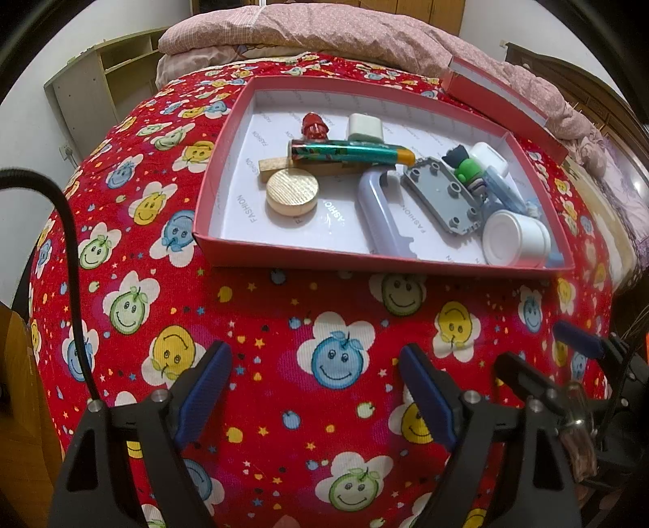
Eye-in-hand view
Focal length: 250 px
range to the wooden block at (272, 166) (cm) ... 14.1
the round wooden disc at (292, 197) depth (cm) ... 13.3
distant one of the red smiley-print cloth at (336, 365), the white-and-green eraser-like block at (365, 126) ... white-and-green eraser-like block
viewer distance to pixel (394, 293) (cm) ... 13.1
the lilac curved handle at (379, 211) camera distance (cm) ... 12.9
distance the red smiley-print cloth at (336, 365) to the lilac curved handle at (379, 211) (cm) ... 8.4
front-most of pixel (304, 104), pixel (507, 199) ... pixel (507, 199)
